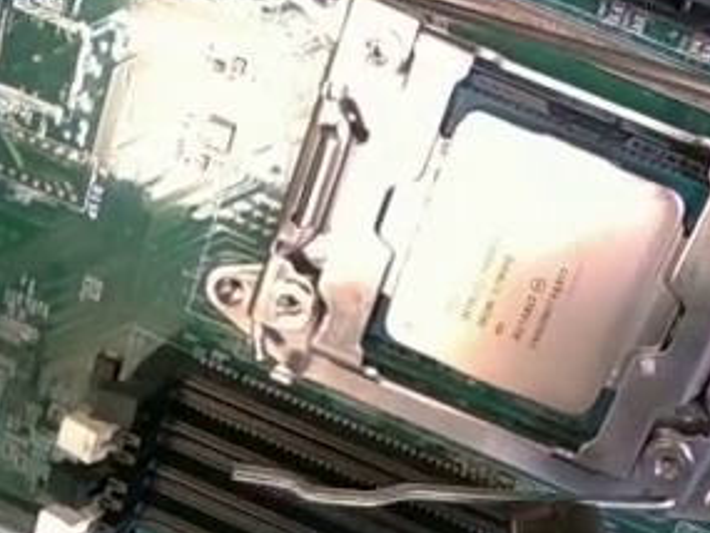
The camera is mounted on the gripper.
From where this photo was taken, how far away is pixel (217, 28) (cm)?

16 centimetres

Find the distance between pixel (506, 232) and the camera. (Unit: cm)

15 centimetres

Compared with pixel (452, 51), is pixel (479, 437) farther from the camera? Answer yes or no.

yes

